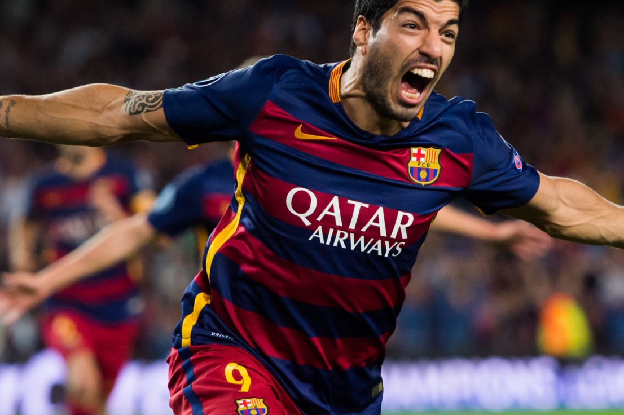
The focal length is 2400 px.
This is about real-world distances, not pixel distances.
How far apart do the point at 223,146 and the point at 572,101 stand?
627 inches

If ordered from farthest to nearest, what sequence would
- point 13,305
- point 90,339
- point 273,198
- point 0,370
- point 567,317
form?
point 567,317 > point 0,370 > point 90,339 > point 13,305 > point 273,198

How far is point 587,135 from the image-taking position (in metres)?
40.6

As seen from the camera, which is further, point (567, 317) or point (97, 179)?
point (567, 317)

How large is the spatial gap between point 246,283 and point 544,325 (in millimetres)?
26061

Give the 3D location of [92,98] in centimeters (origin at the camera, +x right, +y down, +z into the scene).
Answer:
(-79, -39, 864)

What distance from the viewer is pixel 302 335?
29.1ft

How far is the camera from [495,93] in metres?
42.0

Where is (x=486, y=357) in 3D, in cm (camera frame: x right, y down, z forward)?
(229, 198, 3157)

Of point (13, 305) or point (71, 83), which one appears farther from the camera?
point (71, 83)

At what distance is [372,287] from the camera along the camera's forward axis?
8.90 m

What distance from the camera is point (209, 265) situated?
29.8 feet

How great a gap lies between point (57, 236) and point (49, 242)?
0.84 ft

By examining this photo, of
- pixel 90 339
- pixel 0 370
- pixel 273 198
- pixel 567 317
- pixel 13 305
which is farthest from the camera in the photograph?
pixel 567 317

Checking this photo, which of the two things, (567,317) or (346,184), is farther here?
(567,317)

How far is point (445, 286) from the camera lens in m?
34.1

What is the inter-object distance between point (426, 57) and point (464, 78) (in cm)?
3332

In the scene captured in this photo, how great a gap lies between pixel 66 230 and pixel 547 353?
553 inches

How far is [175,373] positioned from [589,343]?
85.6 feet

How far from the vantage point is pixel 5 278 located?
12351mm

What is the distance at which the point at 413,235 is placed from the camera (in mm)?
8921

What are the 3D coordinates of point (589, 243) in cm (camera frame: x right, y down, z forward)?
(114, 15, 984)

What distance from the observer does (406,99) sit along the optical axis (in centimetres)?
870
